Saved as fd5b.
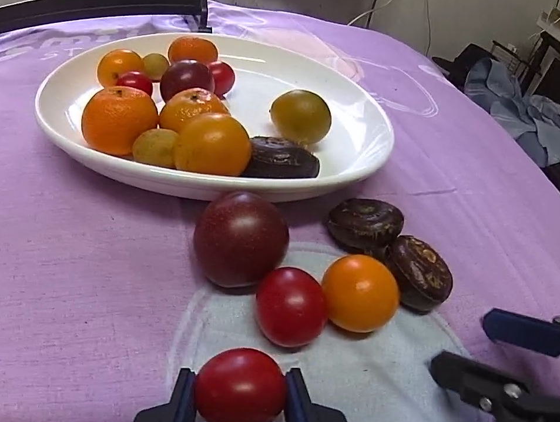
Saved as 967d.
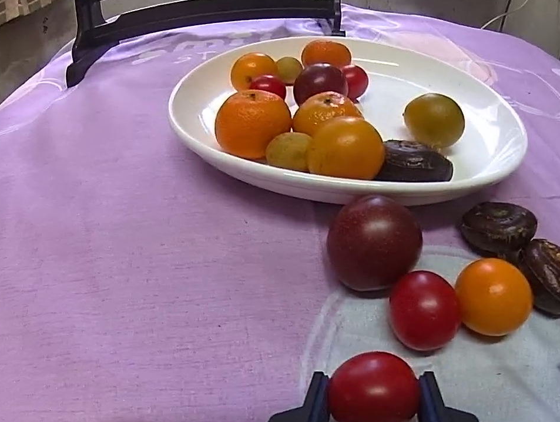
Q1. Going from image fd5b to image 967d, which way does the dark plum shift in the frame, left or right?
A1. right

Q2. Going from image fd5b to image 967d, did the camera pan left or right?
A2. left

